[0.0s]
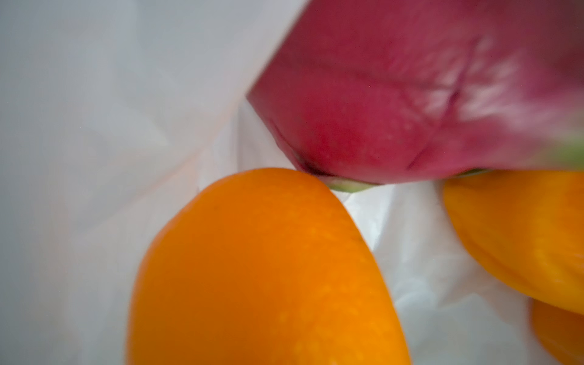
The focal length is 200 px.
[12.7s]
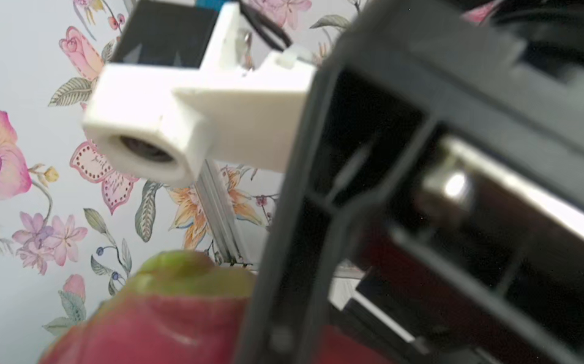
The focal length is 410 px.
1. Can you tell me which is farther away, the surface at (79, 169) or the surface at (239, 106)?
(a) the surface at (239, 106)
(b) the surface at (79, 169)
b
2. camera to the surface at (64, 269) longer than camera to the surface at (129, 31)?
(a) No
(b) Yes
b
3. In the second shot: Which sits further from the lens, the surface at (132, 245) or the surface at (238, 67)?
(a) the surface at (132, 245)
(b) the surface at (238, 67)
a
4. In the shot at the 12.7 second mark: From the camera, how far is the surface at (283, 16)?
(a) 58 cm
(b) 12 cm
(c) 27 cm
a
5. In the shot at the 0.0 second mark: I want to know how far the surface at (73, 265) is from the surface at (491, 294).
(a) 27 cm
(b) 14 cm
a
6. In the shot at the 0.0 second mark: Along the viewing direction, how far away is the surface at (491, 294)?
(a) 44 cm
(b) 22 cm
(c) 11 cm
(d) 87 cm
c
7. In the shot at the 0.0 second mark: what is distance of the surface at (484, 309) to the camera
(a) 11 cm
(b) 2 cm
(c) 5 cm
a
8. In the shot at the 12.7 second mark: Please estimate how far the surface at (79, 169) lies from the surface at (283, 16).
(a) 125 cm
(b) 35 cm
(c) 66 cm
b
